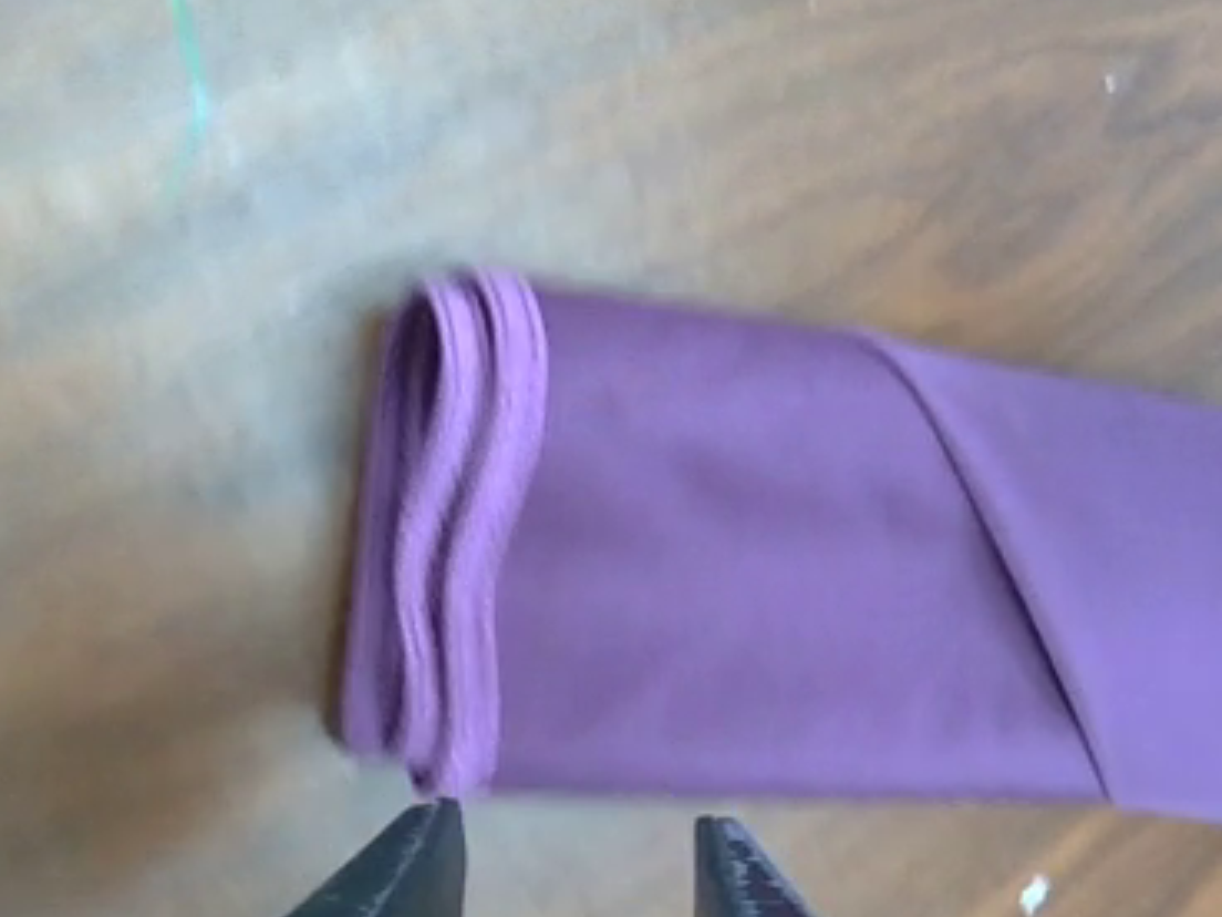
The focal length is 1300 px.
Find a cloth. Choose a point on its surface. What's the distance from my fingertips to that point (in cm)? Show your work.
Where the fingertips would meet: at (574, 836), depth ≈ 14.8 cm
Cloth: at (685, 553), depth ≈ 21.6 cm
Ahead = object depth - fingertip depth = 21.6 - 14.8 = 6.8 cm
Right of the fingertips ≈ 1.5 cm
Down from the fingertips ≈ -3.6 cm
Total distance = √(ahead² + right² + down²) = √(6.8² + 1.5² + (-3.6)²) = 7.8 cm
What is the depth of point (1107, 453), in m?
0.261
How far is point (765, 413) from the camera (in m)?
0.222
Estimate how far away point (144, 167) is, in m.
0.177
